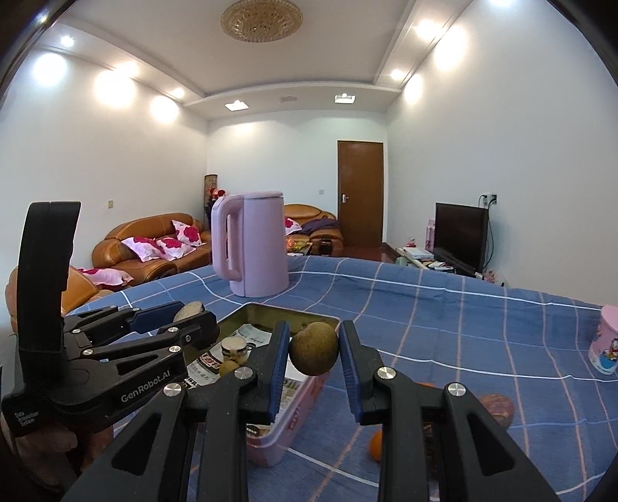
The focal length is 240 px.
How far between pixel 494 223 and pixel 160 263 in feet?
8.859

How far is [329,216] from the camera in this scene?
3956 mm

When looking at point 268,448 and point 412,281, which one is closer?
point 268,448

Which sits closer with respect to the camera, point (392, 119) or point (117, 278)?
point (117, 278)

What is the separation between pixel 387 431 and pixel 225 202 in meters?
0.417

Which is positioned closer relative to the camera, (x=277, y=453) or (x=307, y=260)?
(x=277, y=453)

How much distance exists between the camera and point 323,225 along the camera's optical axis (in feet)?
11.903

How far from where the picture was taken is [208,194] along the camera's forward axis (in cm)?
402.9

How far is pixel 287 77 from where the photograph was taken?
2720 millimetres

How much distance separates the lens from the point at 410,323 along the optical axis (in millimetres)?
359

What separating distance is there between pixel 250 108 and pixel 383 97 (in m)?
2.397

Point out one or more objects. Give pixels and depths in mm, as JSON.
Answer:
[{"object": "brownish-green round fruit", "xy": [314, 348], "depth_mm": 106}]

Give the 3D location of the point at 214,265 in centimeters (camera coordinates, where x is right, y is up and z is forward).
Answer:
(-18.1, 0.2, 41.8)

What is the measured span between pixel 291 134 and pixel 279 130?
0.249 meters

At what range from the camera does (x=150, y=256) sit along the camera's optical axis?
6.170ft

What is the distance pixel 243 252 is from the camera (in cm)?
45.6

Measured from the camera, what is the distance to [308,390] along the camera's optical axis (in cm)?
19.3

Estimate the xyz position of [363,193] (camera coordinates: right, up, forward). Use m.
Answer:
(0.951, 1.333, 4.152)
